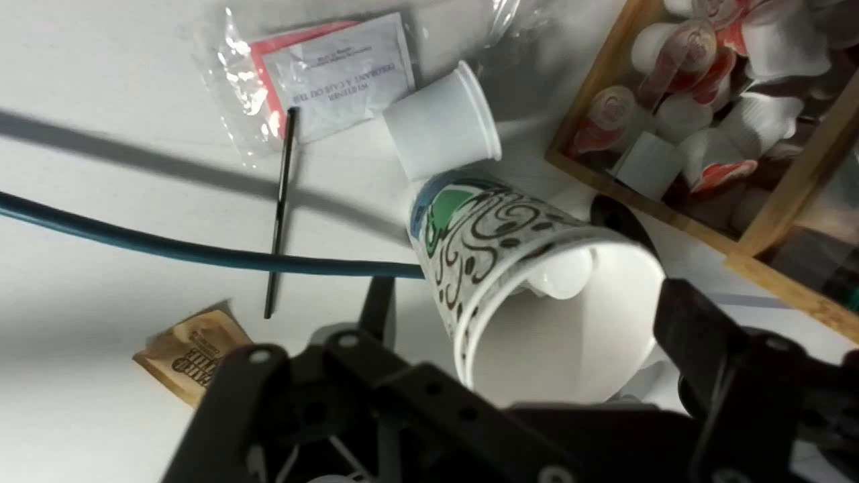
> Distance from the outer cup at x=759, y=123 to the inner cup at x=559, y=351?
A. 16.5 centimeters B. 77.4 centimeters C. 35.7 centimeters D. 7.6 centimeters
A. 16.5 centimeters
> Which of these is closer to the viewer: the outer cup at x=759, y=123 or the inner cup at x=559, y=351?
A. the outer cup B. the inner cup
B. the inner cup
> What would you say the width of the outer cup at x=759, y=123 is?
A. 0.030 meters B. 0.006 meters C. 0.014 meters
A. 0.030 meters
